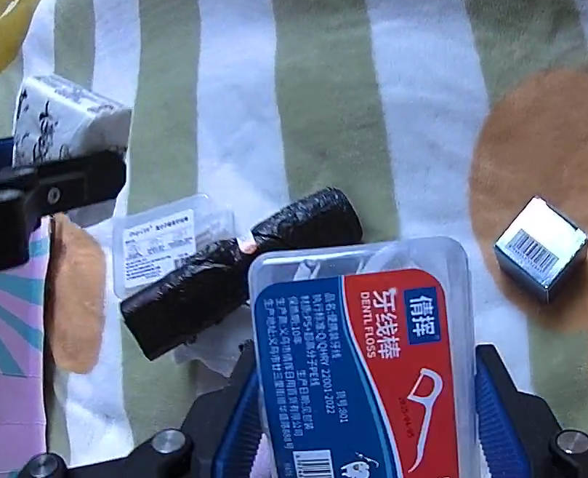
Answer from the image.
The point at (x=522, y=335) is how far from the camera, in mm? About 222 mm.
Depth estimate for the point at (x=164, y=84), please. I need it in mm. About 362 mm.
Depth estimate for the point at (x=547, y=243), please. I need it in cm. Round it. About 21 cm.
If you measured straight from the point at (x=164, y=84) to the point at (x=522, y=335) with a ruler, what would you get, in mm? About 338 mm.
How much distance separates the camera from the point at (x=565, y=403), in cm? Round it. About 20 cm.
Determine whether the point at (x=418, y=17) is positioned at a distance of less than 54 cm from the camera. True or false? True.
